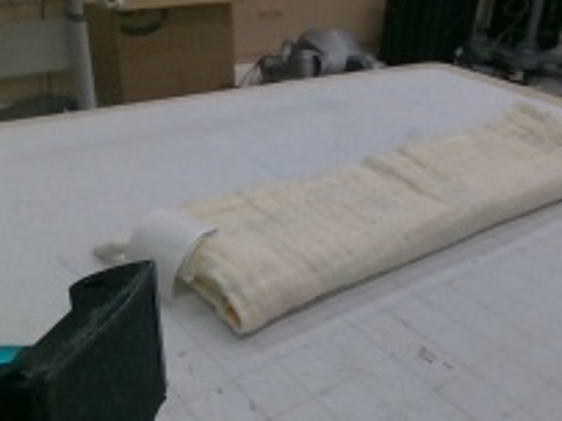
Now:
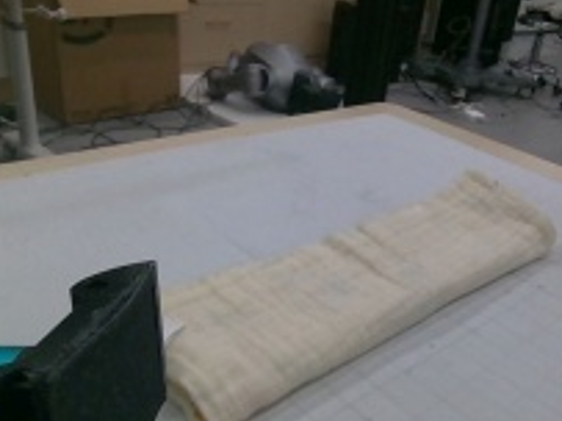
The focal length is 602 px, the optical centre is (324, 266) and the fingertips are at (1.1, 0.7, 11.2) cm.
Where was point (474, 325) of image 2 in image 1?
[522, 245]
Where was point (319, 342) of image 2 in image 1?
[355, 247]
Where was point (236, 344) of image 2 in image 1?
[270, 246]
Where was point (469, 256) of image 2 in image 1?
[517, 179]
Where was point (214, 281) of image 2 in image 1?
[250, 193]
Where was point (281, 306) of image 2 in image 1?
[316, 215]
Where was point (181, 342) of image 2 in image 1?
[213, 242]
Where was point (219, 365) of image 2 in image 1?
[251, 262]
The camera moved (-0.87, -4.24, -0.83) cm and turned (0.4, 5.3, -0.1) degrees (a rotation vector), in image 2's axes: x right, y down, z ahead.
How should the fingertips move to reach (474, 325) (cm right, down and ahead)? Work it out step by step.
Same point in image 1: (522, 245)
Lens distortion: small
With the camera's turn undone = (522, 245) rotated by (-0.4, -5.3, 0.1) degrees = (462, 250)
Shift in y = 250 - 325 = -75 px
Pixels from centre = 250 - 266 = -16 px
Depth = (focal length · move down - pixels from centre · move ahead) / shift = (602 · (-4.24) - (-16) · (-0.83)) / (-75) = (-2552.48 - 13.28) / (-75) = -2565.76 / (-75) = 34.2 cm
Right of the camera = (x - centre x) · depth / focal length = (474 - 324) · 34.2 / 602 = 8.5 cm
Down from the camera = (y - centre y) · depth / focal length = (325 - 266) · 34.2 / 602 = 3.4 cm
From the fingertips = (right, down, depth) - fingertips = (8.5, 3.4, 34.2) - (1.1, 0.7, 11.2) = (7.4, 2.7, 23.0) cm
Between the fingers? no
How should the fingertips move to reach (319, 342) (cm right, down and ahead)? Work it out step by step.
Same point in image 1: (355, 247)
Lens distortion: small
With the camera's turn undone = (355, 247) rotated by (-0.4, -5.3, 0.1) degrees = (299, 251)
Shift in y = 251 - 342 = -91 px
Pixels from centre = 251 - 266 = -15 px
Depth = (focal length · move down - pixels from centre · move ahead) / shift = (602 · (-4.24) - (-15) · (-0.83)) / (-91) = (-2552.48 - 12.45) / (-91) = -2564.93 / (-91) = 28.2 cm
Right of the camera = (x - centre x) · depth / focal length = (319 - 324) · 28.2 / 602 = -0.2 cm
Down from the camera = (y - centre y) · depth / focal length = (342 - 266) · 28.2 / 602 = 3.6 cm
From the fingertips = (right, down, depth) - fingertips = (-0.2, 3.6, 28.2) - (1.1, 0.7, 11.2) = (-1.3, 2.9, 17.0) cm
Between the fingers? no
